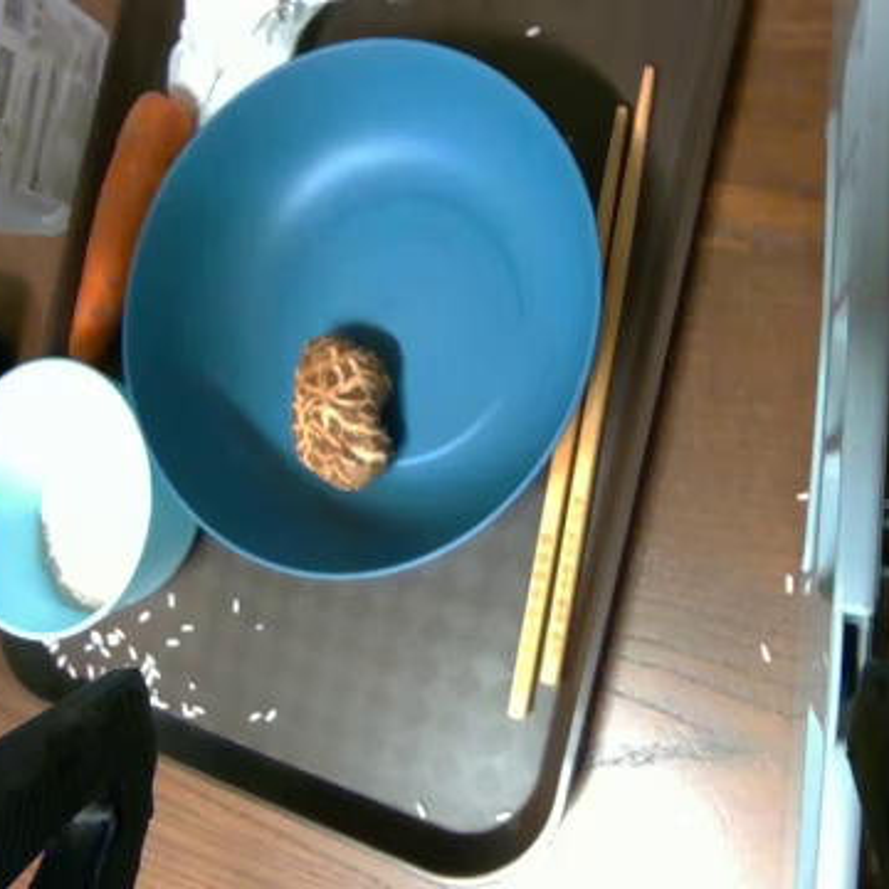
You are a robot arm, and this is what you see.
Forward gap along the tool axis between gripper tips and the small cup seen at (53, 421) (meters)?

0.263 m forward.

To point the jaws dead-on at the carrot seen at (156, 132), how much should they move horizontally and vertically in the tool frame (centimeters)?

To center the carrot seen at (156, 132) on the tool axis, the gripper moves 16.3 cm left and 4.8 cm up.

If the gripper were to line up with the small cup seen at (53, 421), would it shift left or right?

My answer: left.

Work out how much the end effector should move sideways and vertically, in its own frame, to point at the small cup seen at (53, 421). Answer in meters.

Move the gripper 0.211 m left and 0.073 m down.

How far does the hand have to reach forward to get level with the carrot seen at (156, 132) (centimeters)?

31.7 cm more.

